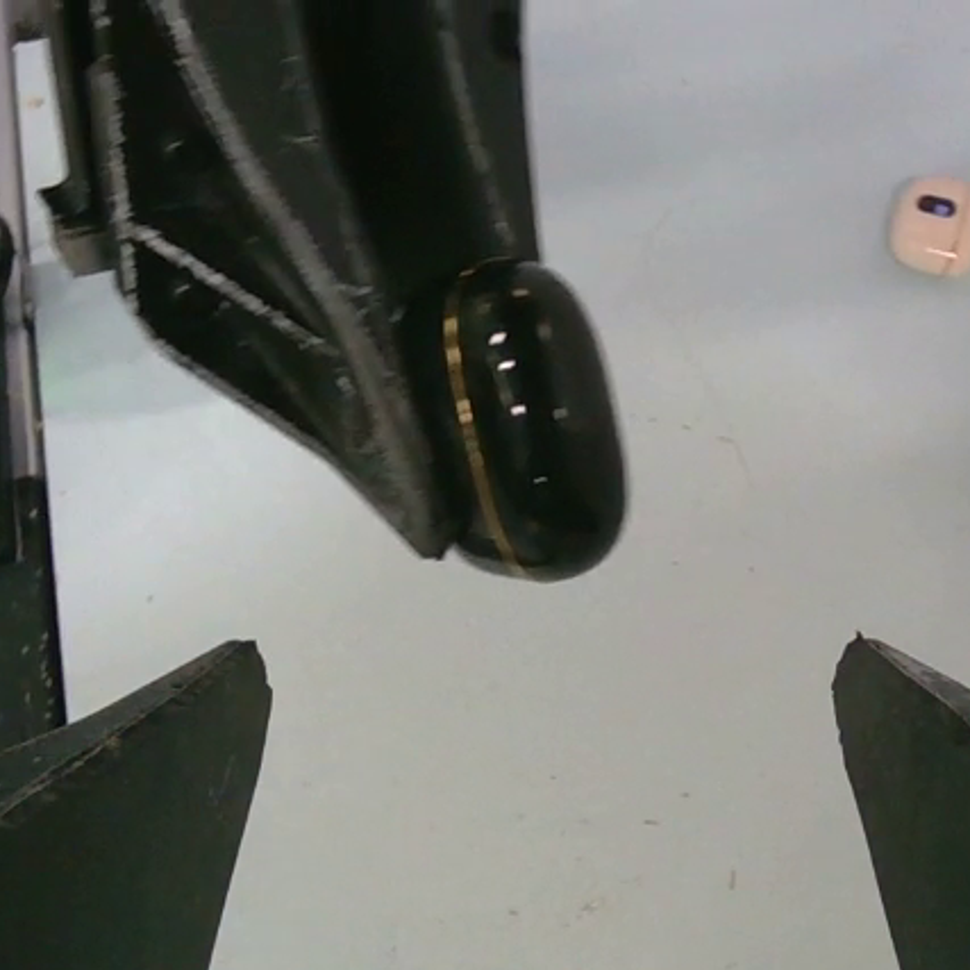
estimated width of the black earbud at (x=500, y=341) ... 1.1 in.
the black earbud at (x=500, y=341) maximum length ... 2.0 in.
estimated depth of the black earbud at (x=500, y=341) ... 5.8 in.
